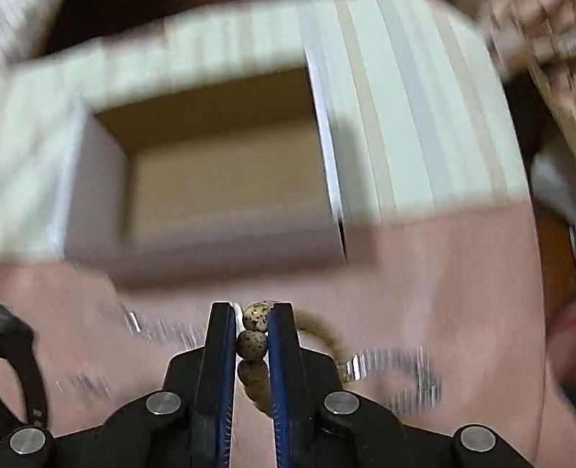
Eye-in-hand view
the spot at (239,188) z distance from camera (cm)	32.8
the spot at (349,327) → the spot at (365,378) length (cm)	3.5
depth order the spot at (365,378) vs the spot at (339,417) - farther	spot at (365,378)
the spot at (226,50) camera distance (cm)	38.5
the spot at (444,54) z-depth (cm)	33.5
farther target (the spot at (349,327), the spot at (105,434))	spot at (349,327)
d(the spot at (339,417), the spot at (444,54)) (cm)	34.0
